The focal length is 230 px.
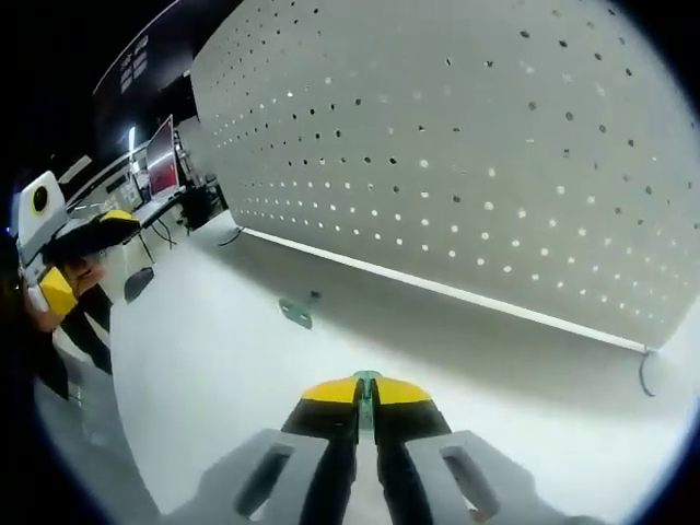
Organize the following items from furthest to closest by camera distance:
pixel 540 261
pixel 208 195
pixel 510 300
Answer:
pixel 208 195 → pixel 510 300 → pixel 540 261

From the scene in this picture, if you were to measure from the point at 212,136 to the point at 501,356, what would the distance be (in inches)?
19.41

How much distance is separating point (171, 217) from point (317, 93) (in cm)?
437.2

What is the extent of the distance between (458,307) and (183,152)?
5.301 metres

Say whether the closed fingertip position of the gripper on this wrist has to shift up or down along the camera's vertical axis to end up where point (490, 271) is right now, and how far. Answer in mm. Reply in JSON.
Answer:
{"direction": "up", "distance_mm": 52}

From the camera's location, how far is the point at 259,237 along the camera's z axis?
0.381m

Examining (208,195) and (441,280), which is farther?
(208,195)

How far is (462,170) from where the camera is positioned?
14.3 cm

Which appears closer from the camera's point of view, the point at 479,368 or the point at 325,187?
the point at 479,368

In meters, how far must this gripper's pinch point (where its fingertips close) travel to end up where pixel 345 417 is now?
0.063

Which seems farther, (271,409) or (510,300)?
(510,300)

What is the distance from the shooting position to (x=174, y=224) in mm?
2921

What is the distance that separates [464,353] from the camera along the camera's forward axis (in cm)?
16.9

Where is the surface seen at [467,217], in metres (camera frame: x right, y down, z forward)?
(0.081, -0.040, 0.163)

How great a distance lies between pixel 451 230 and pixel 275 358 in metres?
0.191

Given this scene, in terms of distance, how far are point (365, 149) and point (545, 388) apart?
9.76 inches

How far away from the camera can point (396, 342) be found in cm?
19.0

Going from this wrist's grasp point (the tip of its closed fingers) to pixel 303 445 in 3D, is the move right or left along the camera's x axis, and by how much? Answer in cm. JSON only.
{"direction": "left", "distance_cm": 2.8}

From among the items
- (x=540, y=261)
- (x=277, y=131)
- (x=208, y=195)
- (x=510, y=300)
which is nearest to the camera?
(x=540, y=261)

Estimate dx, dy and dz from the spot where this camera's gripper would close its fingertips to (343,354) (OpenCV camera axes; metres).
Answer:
(-0.027, 0.018, 0.060)

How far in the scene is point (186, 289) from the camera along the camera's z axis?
0.299 metres

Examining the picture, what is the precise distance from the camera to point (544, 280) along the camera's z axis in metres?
0.150

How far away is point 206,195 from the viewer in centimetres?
298.1

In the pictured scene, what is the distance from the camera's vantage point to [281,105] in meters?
0.185

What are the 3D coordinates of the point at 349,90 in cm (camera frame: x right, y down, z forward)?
(-1.1, -14.2, 14.4)

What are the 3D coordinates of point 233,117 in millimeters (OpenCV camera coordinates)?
(-178, -208, 231)

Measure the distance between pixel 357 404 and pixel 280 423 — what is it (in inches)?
4.36
